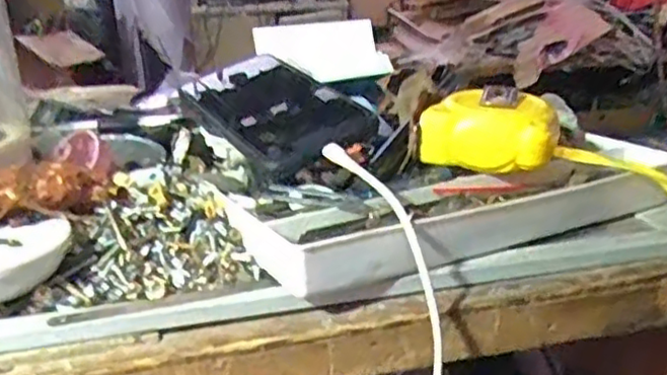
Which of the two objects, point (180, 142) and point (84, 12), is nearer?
point (180, 142)

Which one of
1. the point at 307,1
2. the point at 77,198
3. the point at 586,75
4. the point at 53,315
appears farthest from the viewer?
the point at 307,1

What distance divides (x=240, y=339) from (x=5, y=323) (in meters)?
0.11

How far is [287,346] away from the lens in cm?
33.2

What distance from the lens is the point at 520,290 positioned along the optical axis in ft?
1.18

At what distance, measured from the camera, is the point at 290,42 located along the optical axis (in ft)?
1.98

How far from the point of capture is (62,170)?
15.40 inches

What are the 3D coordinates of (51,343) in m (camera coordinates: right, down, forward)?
(-0.132, 0.073, 0.326)

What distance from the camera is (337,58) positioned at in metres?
0.61

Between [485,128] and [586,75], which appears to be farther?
[586,75]

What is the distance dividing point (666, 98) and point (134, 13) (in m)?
1.73

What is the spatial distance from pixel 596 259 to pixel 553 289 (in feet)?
0.13

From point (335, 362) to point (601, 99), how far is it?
205.7cm

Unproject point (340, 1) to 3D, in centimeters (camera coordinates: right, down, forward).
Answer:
(2.4, -68.8, 257.3)

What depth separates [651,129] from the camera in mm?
2371

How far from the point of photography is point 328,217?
1.229 feet

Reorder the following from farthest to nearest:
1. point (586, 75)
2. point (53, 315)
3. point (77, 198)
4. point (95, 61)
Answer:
point (586, 75) → point (95, 61) → point (77, 198) → point (53, 315)

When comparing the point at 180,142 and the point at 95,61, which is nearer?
the point at 180,142

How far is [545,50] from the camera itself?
2136 millimetres

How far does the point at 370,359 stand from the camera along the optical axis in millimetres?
343

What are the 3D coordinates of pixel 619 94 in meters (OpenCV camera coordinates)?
(0.899, -0.291, 2.183)

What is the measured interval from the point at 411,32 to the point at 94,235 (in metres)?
2.25

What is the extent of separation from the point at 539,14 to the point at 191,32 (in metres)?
1.28
